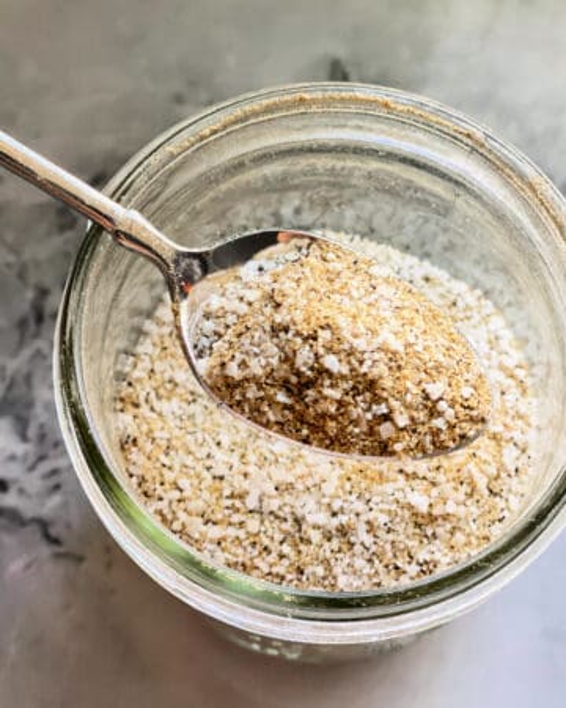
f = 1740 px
Q: Is the spice on spoon bowl nearer than 6in to the camera or not? (Y/N)
A: N.
Q: Along the optical axis, what's the offset from the point at column 367, row 354 to the point at column 414, row 222? Roughly is fine.
A: 2in.
Q: depth from camera for the point at column 186, row 510
Roughly is fine.
A: 11in.
Q: How far from the camera would you say the point at column 219, row 535 is? Roughly is fine.
A: 11in.
